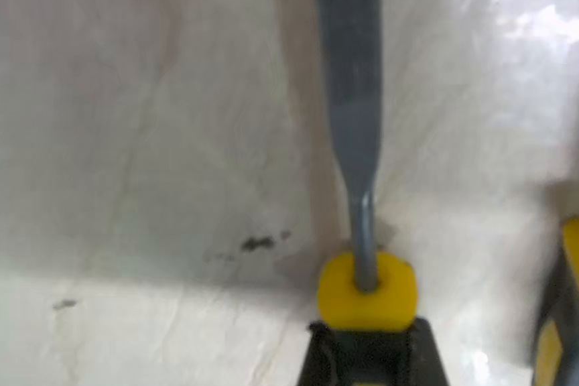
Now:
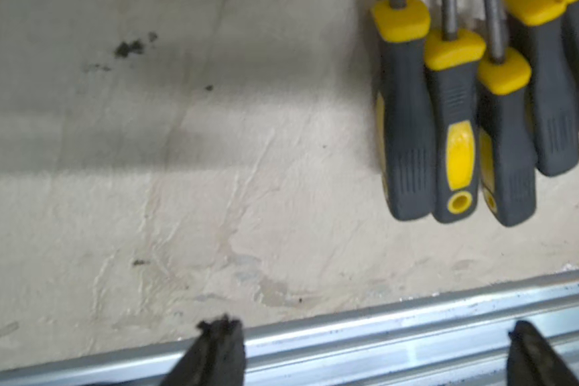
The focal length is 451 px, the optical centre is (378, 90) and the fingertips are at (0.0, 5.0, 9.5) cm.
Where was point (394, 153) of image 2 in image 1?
out of view
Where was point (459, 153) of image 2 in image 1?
out of view
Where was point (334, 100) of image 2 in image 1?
[488, 302]
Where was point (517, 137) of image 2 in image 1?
out of view
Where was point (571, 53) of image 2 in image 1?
out of view
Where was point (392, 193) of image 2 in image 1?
out of view
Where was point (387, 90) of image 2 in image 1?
[569, 337]
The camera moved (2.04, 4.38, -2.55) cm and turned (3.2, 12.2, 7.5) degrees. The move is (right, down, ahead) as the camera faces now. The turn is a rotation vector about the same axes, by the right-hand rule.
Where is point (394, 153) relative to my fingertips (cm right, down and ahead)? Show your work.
In image 1: out of view, so can't triangulate
Depth ≈ 11.6 cm
Right of the camera = (x - centre x) * depth / focal length = (394 - 378) * 11.6 / 451 = 0.4 cm
Down from the camera = (y - centre y) * depth / focal length = (153 - 90) * 11.6 / 451 = 1.6 cm
From the fingertips = (right, down, depth) - fingertips = (0.4, 1.6, 11.6) - (0.0, 5.0, 9.5) = (0.4, -3.4, 2.1) cm
Would closing now pinch that exact spot? no
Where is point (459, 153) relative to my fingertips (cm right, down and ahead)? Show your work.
In image 1: out of view, so can't triangulate
Depth ≈ 12.7 cm
Right of the camera = (x - centre x) * depth / focal length = (459 - 378) * 12.7 / 451 = 2.3 cm
Down from the camera = (y - centre y) * depth / focal length = (153 - 90) * 12.7 / 451 = 1.8 cm
From the fingertips = (right, down, depth) - fingertips = (2.3, 1.8, 12.7) - (0.0, 5.0, 9.5) = (2.3, -3.2, 3.2) cm
Would closing now pinch that exact spot? no
